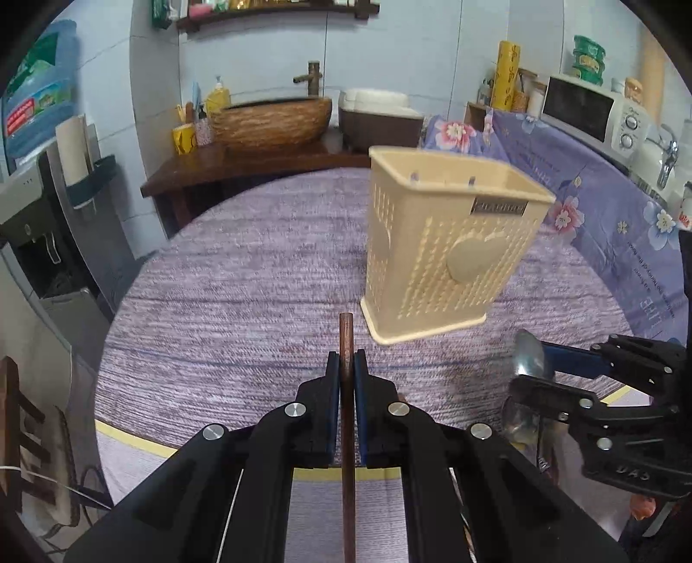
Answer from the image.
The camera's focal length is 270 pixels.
Need the closer of the brown wooden chopstick at (347, 416) and the cream perforated utensil basket at (450, 251) to the camera.
the brown wooden chopstick
Looking at this photo, what's the depth of point (378, 211)? A rough figure will do. Write numbers in words.
one hundred eighty-one millimetres
does the woven bowl at (273, 121) exceed 910 millimetres in distance from the camera
no
distance camera the purple round table at (242, 277)
A rough figure will do. Write numbers in words.
two hundred ninety-four millimetres
depth of point (400, 139)
A rough figure will do. Write numbers in words.
six hundred twenty-three millimetres
Distance of the purple round table at (242, 277) relative to the brown wooden chopstick at (347, 416)? A rough figure will do. Write numbers in words.
two hundred thirty-one millimetres
